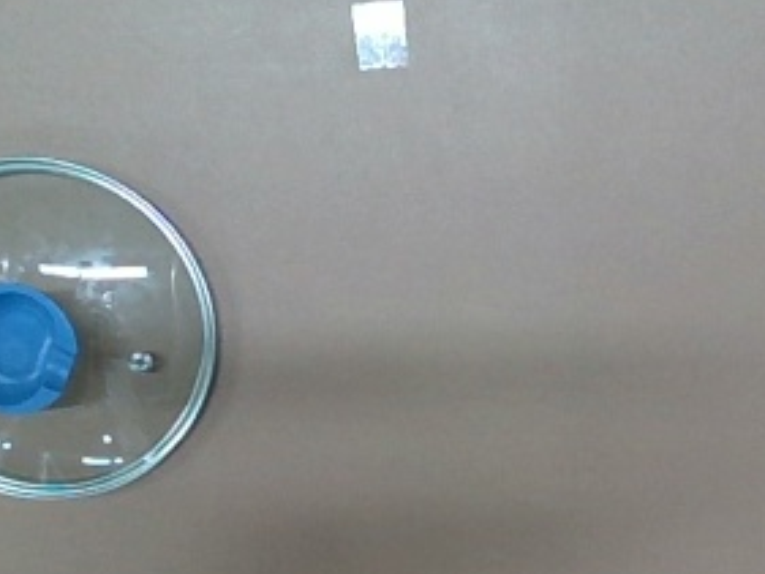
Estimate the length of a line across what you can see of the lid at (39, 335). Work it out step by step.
Actual size ≈ 17.4 cm
Opposite edges: (39, 159), (39, 496)
Size in pixels = 496 - 159 = 337 px
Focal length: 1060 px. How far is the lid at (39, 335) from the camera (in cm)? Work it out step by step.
Distance = focal length × actual size / size in pixels = 1060 × 17.4 / 337 = 54.7 cm
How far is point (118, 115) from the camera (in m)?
0.513
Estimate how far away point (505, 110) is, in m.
0.524
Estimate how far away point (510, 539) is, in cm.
58.0
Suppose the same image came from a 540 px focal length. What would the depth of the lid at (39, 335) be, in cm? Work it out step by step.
Distance = focal length × actual size / size in pixels = 540 × 17.4 / 337 = 27.9 cm
